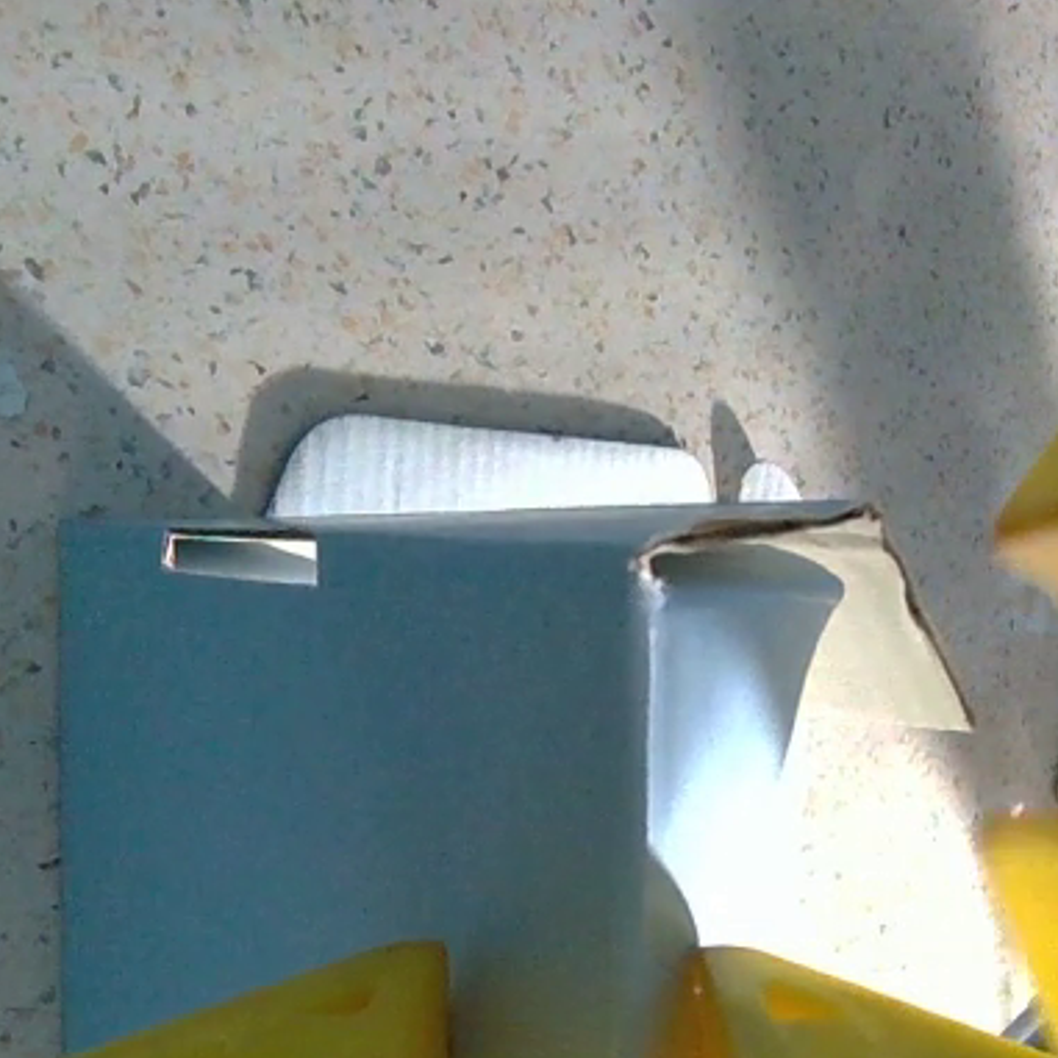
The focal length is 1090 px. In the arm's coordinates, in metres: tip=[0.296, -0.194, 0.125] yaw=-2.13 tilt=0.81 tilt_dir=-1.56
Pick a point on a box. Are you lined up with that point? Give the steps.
Box: pixel (348, 734)
Spot straight below the gripper: (564, 1003)
Error right in the picture ≈ -0.009 m
Error up in the picture ≈ 0.022 m
Picture right, in the arm's axes = (cos(yaw), sin(yaw)) = (cos(-2.13), sin(-2.13)) = (-0.531, -0.848)
Picture up, in the arm's axes = (-sin(yaw), cos(yaw)) = (0.848, -0.531)
Move = error right * picture right + error up * picture up = -0.009 * (-0.531, -0.848) + 0.022 * (0.848, -0.531) = (0.023, -0.004) m
Target = tip + move = (0.296, -0.194) + (0.023, -0.004) = (0.319, -0.198) m
Distance to move = sqrt(0.023^2 + (-0.004)^2) = 0.023 m
Lined up (within 0.02 m)? 0.023 >= 0.02, so no
